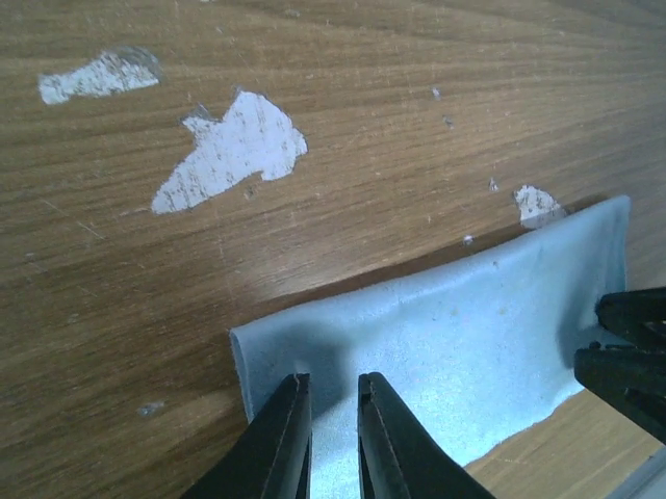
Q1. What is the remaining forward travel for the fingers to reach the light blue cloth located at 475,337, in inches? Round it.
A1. That'd be 1 in.

